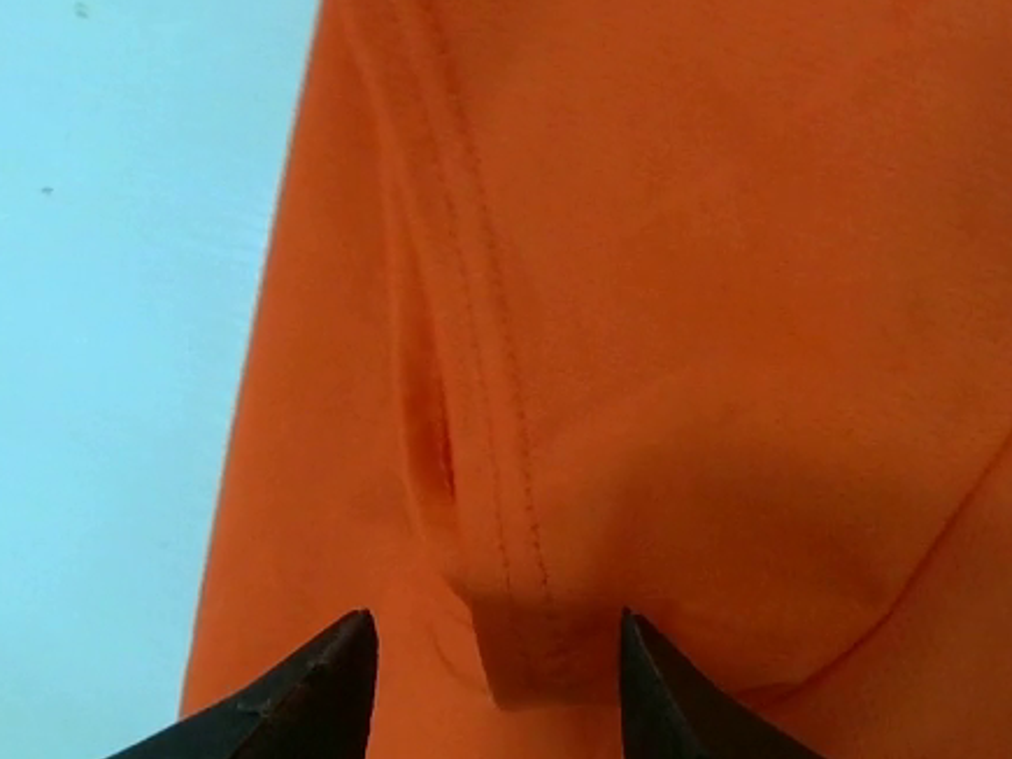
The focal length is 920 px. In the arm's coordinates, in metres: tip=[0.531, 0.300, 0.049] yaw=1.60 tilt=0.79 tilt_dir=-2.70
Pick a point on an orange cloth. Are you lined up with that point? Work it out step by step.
Orange cloth: at (813, 313)
Spot straight below the gripper: (511, 621)
Offset right in the picture: about 0.046 m
Offset up in the picture: about 0.051 m
Picture right, in the arm's axes = (cos(yaw), sin(yaw)) = (cos(1.60), sin(1.60)) = (-0.029, 1.000)
Picture up, in the arm's axes = (-sin(yaw), cos(yaw)) = (-1.000, -0.029)
Move = offset right * picture right + offset up * picture up = 0.046 * (-0.029, 1.000) + 0.051 * (-1.000, -0.029) = (-0.052, 0.045) m
New position = tip + move = (0.531, 0.300) + (-0.052, 0.045) = (0.479, 0.345) m
Length of the move = sqrt((-0.052)^2 + 0.045^2) = 0.069 m
Lined up (within 0.02 m)? 0.069 >= 0.02, so no
